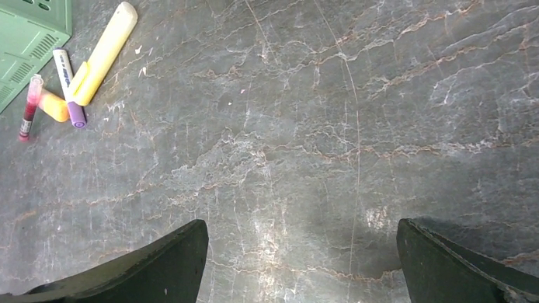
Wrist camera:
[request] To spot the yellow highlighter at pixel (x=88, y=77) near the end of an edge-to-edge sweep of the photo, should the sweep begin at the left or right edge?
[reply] Right
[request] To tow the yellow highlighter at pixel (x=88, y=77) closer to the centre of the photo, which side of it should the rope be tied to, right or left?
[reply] Right
